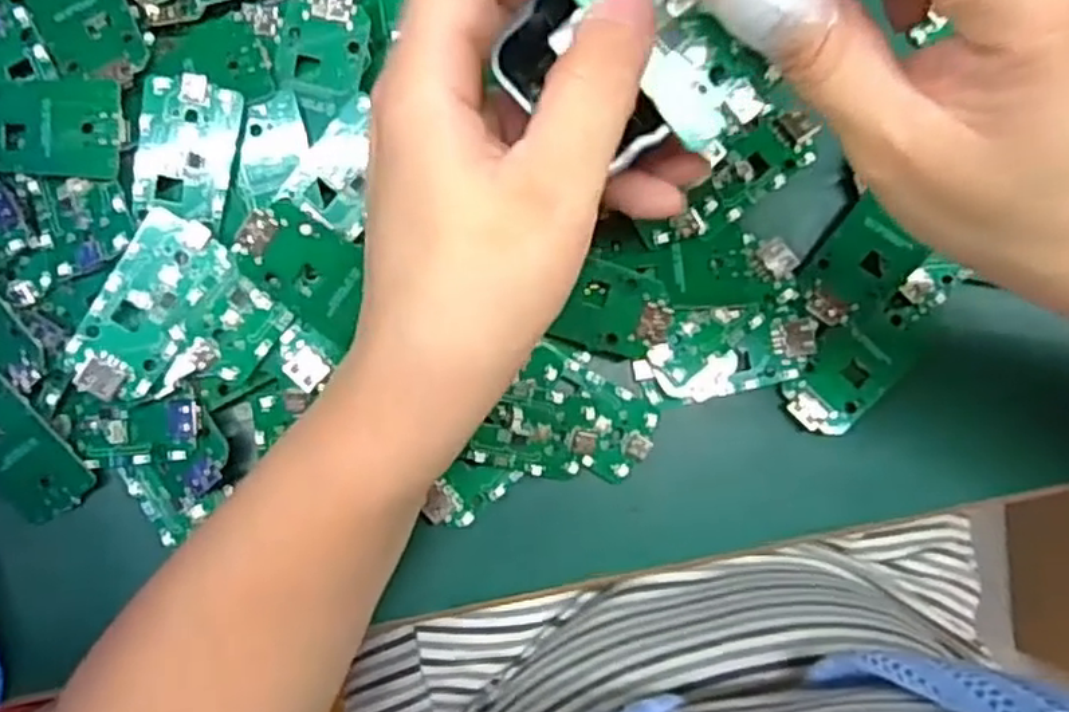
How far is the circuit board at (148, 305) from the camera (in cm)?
27.6
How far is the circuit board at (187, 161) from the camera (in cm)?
27.9
